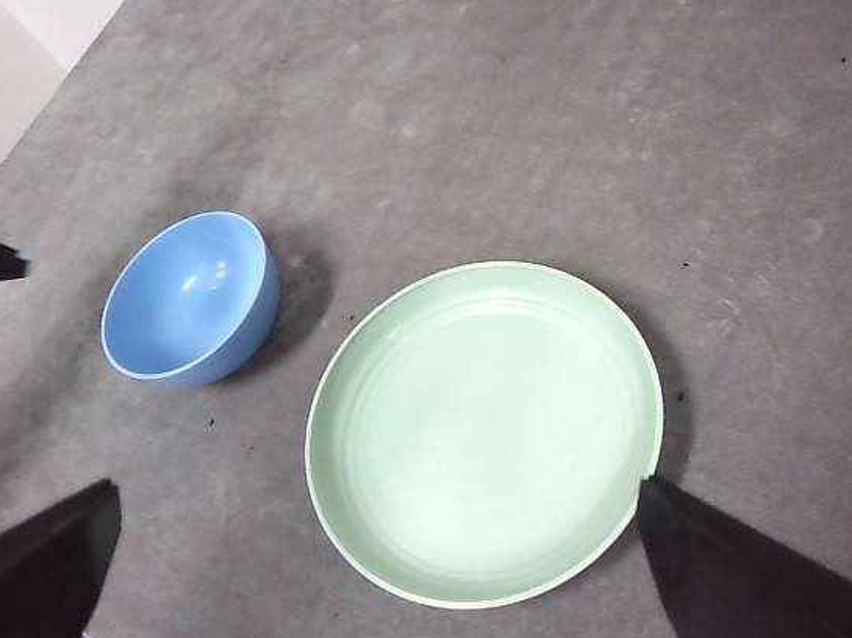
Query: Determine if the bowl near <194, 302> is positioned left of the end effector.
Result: Yep.
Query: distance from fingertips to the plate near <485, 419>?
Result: 28.5 centimetres.
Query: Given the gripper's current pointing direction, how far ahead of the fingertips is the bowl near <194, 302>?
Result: 40.7 centimetres.
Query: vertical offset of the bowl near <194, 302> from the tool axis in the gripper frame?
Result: Down: 10.3 centimetres.
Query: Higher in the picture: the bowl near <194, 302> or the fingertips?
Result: The bowl near <194, 302>.
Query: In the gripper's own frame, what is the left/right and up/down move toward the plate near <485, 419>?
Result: Right: 6.0 centimetres and down: 12.0 centimetres.
